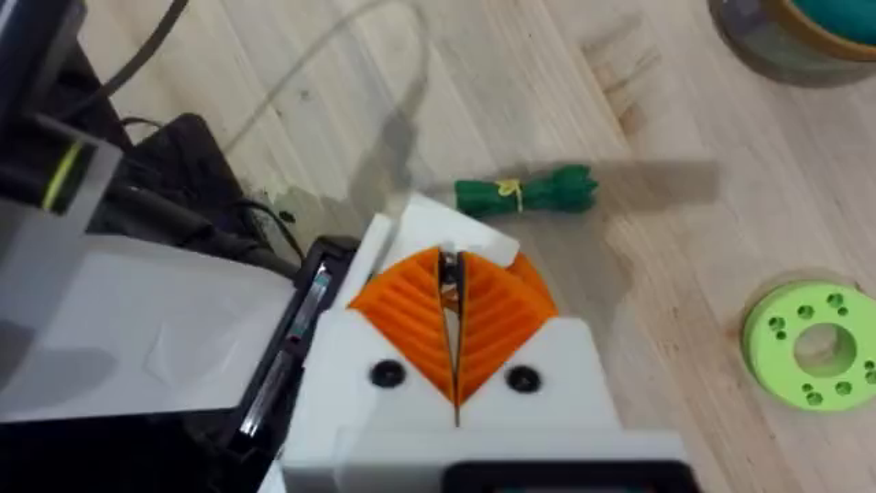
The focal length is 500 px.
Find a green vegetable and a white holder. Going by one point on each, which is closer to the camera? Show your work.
Green vegetable: pixel (527, 193), depth: about 35.2 cm
White holder: pixel (438, 226), depth: about 22.1 cm
Depths: 22.1 < 35.2
Closer to the camera: white holder
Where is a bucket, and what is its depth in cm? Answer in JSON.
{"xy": [808, 29], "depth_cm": 24.6}
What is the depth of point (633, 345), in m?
0.375
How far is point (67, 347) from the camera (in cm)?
15.1
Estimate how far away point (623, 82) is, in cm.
35.4
